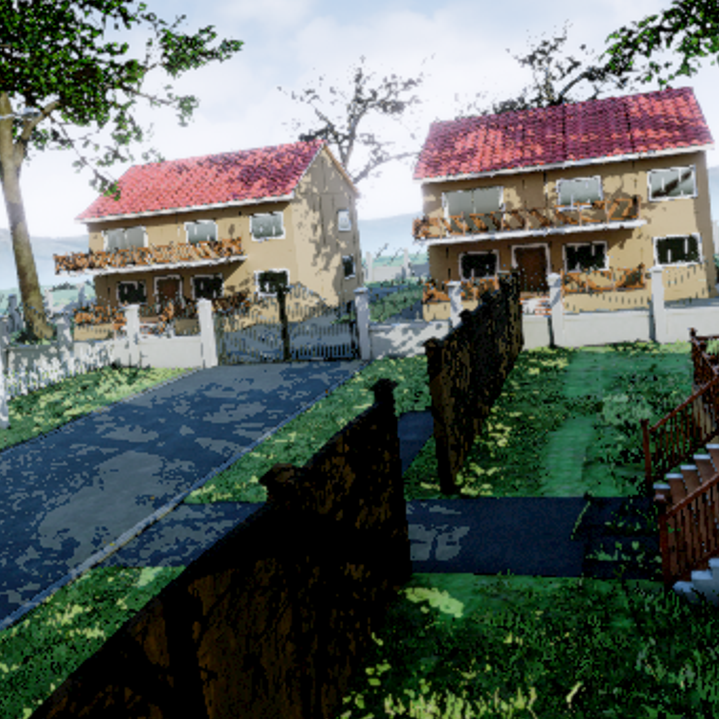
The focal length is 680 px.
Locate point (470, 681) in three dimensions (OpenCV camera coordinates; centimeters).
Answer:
(111, 303, 718)

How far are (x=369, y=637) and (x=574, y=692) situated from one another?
2277mm

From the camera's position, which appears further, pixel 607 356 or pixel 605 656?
pixel 607 356

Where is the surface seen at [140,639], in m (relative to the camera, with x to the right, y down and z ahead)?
(-1.28, 1.60, 4.46)

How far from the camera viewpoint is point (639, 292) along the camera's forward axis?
2835 cm

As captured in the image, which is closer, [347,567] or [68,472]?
[347,567]

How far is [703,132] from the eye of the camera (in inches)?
1094

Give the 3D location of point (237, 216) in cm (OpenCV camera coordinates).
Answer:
(-651, -794, 3616)

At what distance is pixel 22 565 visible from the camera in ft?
38.6

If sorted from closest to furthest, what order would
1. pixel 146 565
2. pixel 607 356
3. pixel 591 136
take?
pixel 146 565
pixel 607 356
pixel 591 136

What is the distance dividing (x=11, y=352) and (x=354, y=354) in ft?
50.3

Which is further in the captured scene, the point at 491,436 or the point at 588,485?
the point at 491,436

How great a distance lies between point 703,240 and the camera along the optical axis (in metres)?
28.7

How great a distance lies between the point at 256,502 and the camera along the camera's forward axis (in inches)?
504

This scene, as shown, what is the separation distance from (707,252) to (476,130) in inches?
510

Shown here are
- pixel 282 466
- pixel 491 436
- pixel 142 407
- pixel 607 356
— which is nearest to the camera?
pixel 282 466

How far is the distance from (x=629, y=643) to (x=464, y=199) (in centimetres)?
3319

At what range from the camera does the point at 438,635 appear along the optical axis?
8.12 metres

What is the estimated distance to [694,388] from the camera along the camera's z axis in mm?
13029

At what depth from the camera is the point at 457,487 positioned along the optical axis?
12057mm

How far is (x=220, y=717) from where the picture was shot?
17.4 feet

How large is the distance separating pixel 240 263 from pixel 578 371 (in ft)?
74.8

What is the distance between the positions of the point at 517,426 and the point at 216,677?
10.3m
